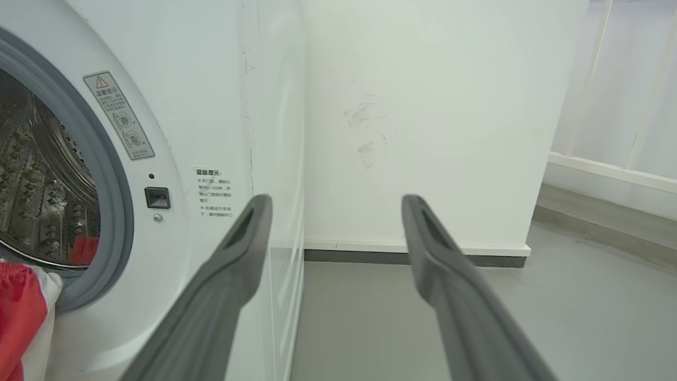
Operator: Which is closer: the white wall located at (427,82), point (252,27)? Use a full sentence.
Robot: Between the white wall located at (427,82) and point (252,27), the lens is nearest to point (252,27).
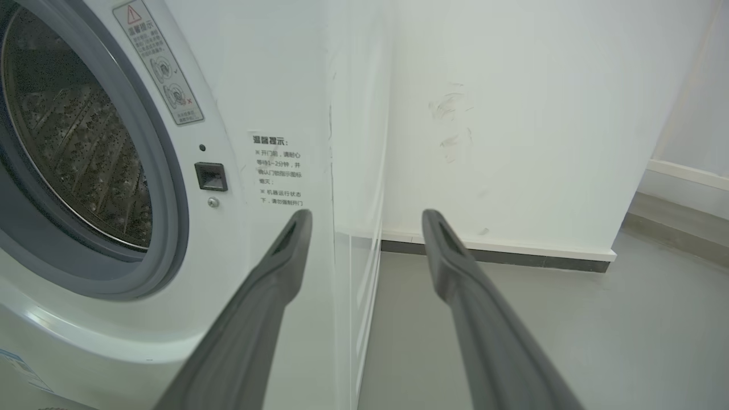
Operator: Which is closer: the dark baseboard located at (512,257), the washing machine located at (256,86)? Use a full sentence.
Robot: Between the dark baseboard located at (512,257) and the washing machine located at (256,86), the lens is nearest to the washing machine.
